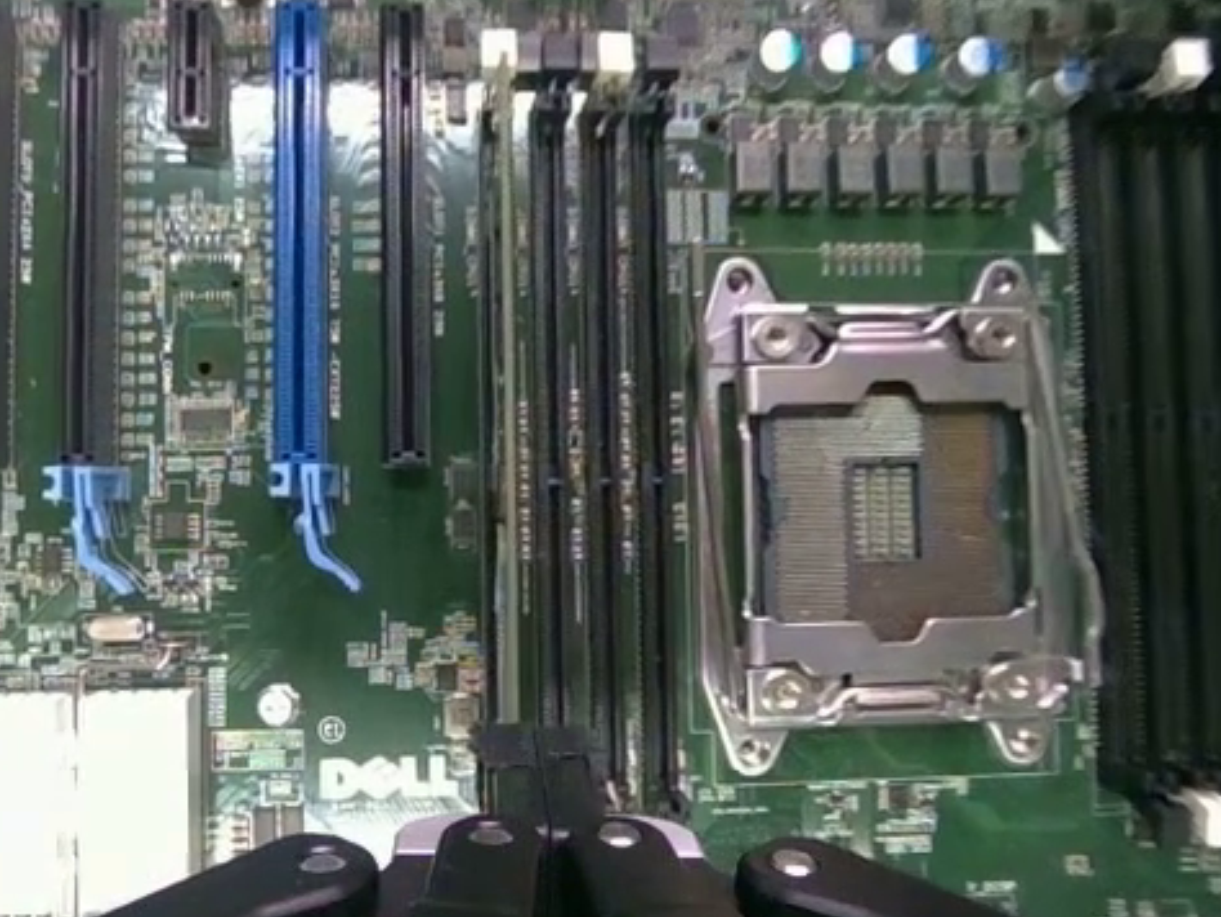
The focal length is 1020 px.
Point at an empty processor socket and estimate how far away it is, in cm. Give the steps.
Pixel: (884, 508)
Endpoints: (888, 392), (893, 642)
Apparent size = sqrt((893 - 888)^2 + (642 - 392)^2) = 250 px
Physical size: about 5.0 cm
Depth = focal length * physical size / apparent size = 1020 * 5.0 / 250 = 20.4 cm
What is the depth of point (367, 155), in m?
0.204
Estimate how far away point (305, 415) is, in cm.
19.5
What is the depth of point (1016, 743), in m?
0.205
